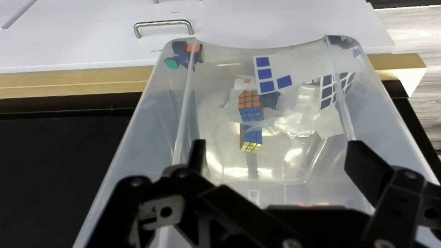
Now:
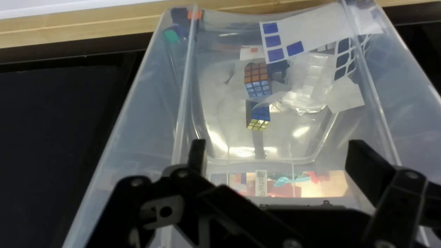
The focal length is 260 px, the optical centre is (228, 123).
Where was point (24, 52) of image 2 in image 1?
[60, 102]
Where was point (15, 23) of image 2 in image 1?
[53, 78]
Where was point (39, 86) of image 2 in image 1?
[73, 133]
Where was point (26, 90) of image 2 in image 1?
[62, 136]
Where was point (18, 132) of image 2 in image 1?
[57, 174]
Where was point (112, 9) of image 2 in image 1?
[136, 70]
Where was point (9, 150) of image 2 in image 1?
[50, 189]
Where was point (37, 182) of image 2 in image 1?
[75, 219]
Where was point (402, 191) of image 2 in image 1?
on the gripper
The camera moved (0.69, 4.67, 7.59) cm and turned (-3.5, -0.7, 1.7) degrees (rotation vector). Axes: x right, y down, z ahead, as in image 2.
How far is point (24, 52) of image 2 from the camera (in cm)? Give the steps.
Same point in image 1: (60, 102)
Lens distortion: small
Corrected for the turn = (60, 102) rotated by (3.5, 0.7, -1.7) degrees = (63, 91)
Parallax in x = 63 − 24 = 39 px
Pixels from centre = 63 − 228 = -165 px
Depth = (focal length × move right − pixels from centre × move ahead) / parallax = (260 × 0.69 − (-165) × 7.59) / 39 = (179.4 − (-1252.35)) / 39 = 1431.75 / 39 = 36.7 cm
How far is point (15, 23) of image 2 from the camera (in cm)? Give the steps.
Same point in image 1: (53, 78)
Lens distortion: small
Corrected for the turn = (53, 78) rotated by (3.5, 0.7, -1.7) degrees = (54, 67)
Parallax in y = 67 − 23 = 44 px
Pixels from centre = 67 − 123 = -56 px
Depth = (focal length × move down − pixels from centre × move ahead) / parallax = (260 × 4.67 − (-56) × 7.59) / 44 = (1214.2 − (-425.04)) / 44 = 1639.24 / 44 = 37.3 cm
